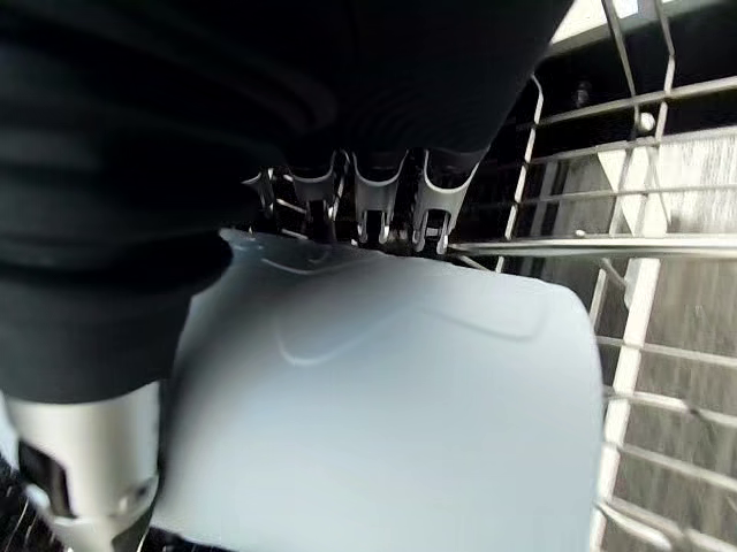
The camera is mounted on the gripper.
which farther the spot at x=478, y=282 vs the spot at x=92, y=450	spot at x=478, y=282
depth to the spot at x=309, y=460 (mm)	86
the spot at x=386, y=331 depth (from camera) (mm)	95
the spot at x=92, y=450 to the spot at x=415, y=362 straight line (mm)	71
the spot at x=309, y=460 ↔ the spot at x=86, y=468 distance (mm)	45
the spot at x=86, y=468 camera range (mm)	74
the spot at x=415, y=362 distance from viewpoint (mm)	91
